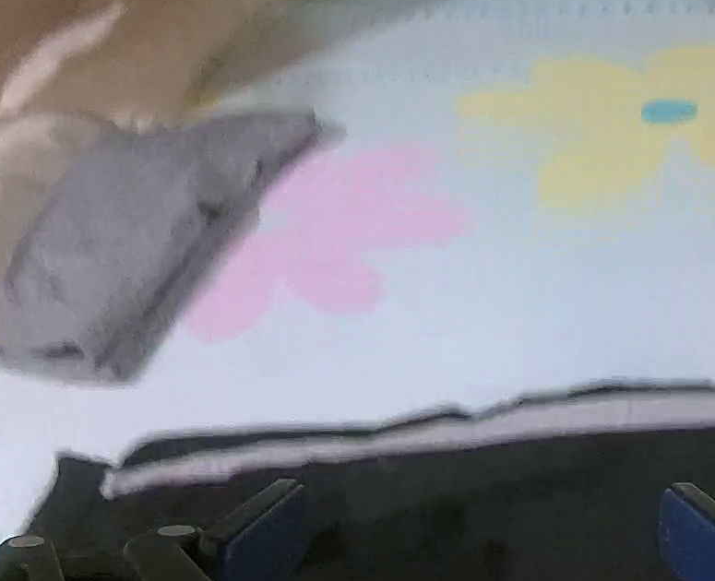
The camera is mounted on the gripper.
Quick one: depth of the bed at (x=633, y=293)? 369 mm.
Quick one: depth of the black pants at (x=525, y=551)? 265 mm.
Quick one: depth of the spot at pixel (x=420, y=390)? 364 mm.
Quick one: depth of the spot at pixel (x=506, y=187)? 474 mm.
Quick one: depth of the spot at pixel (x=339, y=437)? 348 mm.
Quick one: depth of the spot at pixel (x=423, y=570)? 275 mm.
